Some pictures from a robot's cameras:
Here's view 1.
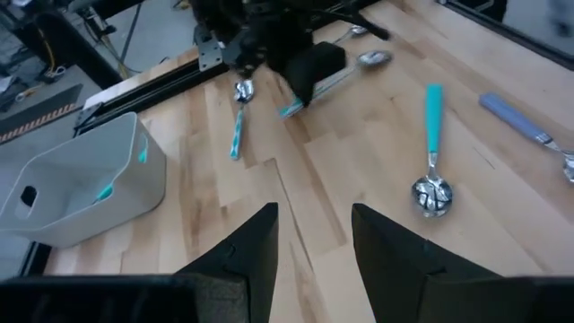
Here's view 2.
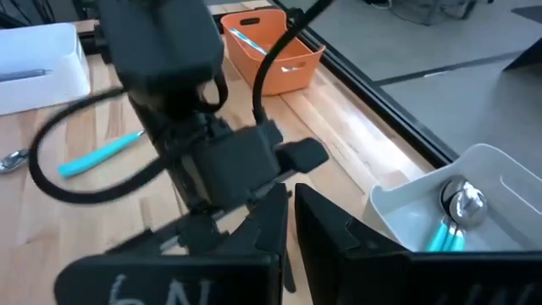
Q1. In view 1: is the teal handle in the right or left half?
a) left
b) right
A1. b

